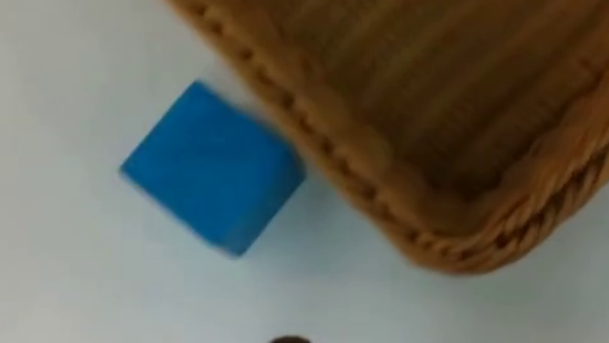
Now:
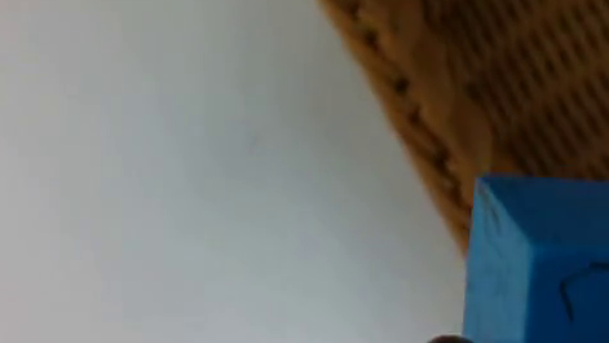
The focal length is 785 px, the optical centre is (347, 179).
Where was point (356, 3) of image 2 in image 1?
[207, 0]
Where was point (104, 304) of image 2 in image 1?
[64, 311]
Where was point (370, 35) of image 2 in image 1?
[221, 20]
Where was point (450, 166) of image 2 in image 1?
[295, 101]
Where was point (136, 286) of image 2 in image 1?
[89, 290]
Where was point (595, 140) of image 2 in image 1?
[434, 96]
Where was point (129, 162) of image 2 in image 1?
[75, 190]
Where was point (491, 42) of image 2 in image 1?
[339, 39]
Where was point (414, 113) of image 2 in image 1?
[262, 68]
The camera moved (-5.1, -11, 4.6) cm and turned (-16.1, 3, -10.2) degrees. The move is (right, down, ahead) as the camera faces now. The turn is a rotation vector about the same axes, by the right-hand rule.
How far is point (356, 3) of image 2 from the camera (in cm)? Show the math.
In image 1: (207, 0)
Lens distortion: small
With the camera's turn undone = (207, 0) rotated by (16.1, -3, 10.2) degrees = (205, -288)
Disparity in y = -288 - 3 = -291 px
Pixels from centre = -288 - 179 = -467 px
Depth = (focal length × move down - pixels from centre × move ahead) / disparity = (785 × (-11) - (-467) × 4.6) / (-291) = (-8635 - (-2148.2)) / (-291) = -6486.8 / (-291) = 22.3 cm
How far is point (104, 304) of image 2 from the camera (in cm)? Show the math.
In image 1: (64, 311)
Lens distortion: small
With the camera's turn undone = (64, 311) rotated by (16.1, -3, 10.2) degrees = (17, 33)
Disparity in y = 33 - 304 = -271 px
Pixels from centre = 33 - 179 = -146 px
Depth = (focal length × move down - pixels from centre × move ahead) / disparity = (785 × (-11) - (-146) × 4.6) / (-271) = (-8635 - (-671.6)) / (-271) = -7963.4 / (-271) = 29.4 cm
